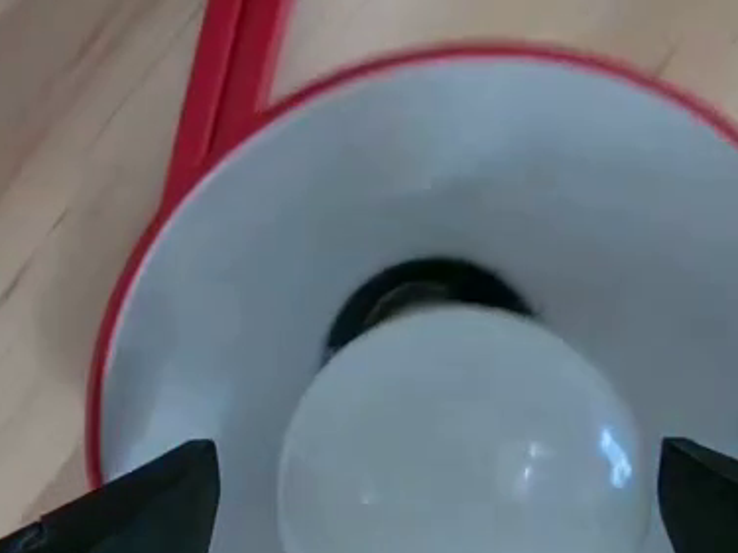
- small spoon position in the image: small spoon not visible
- lightbulb pixel: (461, 485)
